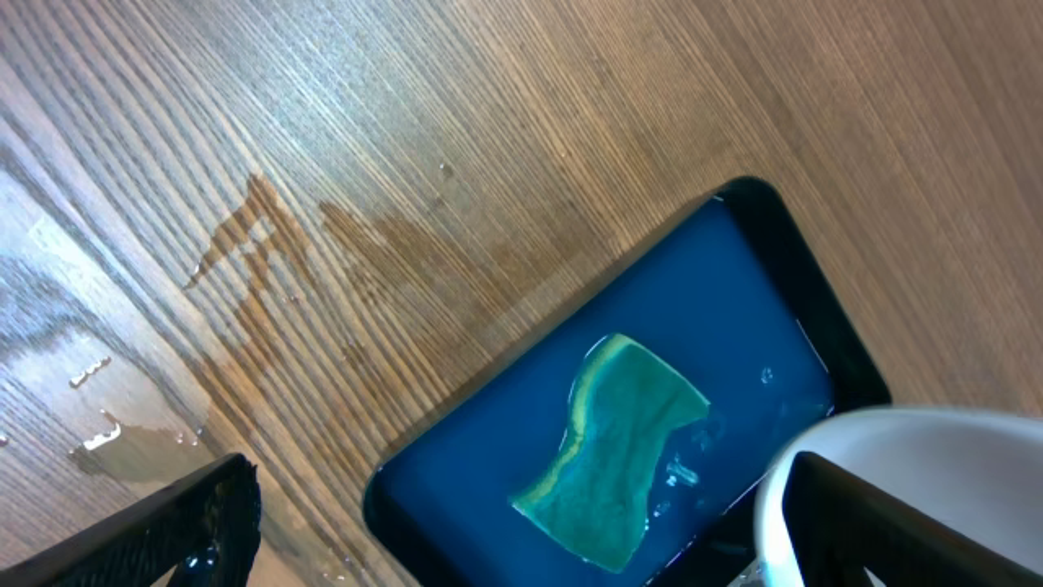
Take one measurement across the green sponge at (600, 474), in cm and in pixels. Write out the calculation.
True size ≈ 11.1 cm
Edge pixels: (563, 546), (660, 359)
Size in pixels = √((660 − 563)² + (546 − 359)²) = 211 px
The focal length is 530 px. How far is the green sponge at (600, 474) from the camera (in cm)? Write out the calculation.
Distance = focal length × true size / size in pixels = 530 × 11.1 / 211 = 27.9 cm
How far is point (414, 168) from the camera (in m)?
0.275
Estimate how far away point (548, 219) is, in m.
0.295
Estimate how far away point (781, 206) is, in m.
0.280
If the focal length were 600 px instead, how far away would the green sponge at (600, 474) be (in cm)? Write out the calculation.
Distance = focal length × true size / size in pixels = 600 × 11.1 / 211 = 31.6 cm
